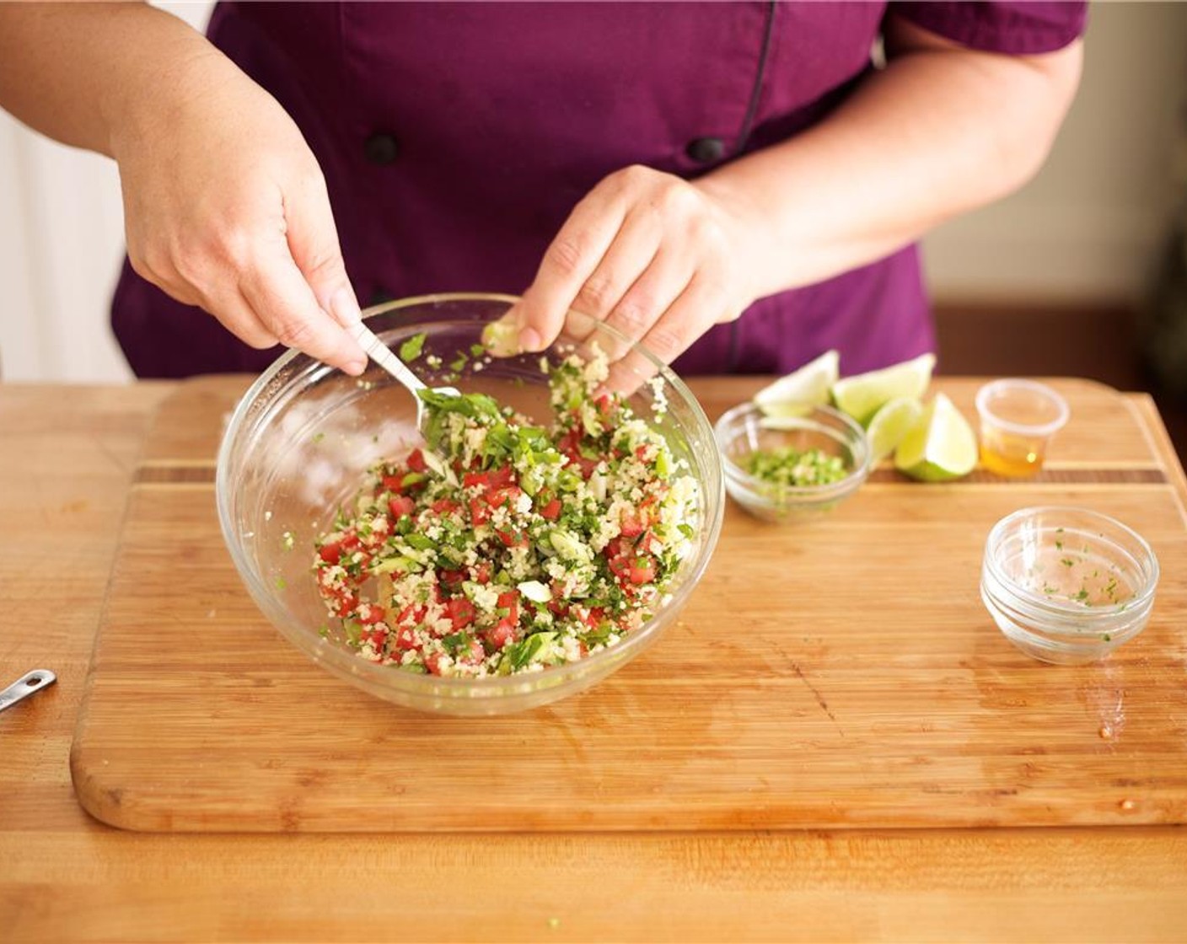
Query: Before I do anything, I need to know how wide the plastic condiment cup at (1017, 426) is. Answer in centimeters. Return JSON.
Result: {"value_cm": 4.6}
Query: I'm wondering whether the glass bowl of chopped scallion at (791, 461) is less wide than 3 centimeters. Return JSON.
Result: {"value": false}
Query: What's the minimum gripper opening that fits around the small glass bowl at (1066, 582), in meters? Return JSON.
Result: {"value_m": 0.075}
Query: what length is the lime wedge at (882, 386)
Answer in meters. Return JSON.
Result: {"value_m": 0.051}
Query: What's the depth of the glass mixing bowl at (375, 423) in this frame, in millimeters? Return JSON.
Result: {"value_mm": 944}
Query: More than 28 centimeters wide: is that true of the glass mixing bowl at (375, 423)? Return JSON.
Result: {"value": false}
